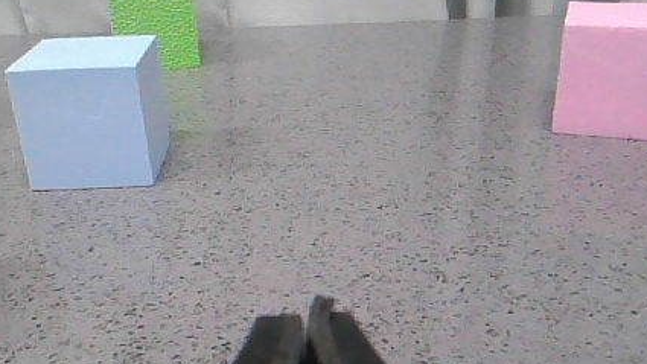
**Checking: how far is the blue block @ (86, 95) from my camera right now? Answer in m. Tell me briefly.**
From the viewpoint of this photo, the blue block @ (86, 95) is 0.350 m away.

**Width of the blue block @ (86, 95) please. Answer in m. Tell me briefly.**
A gripper closing on the blue block @ (86, 95) needs an opening of about 0.077 m.

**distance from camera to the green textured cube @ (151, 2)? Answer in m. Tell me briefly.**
The distance between the lens and the green textured cube @ (151, 2) is 0.538 m.

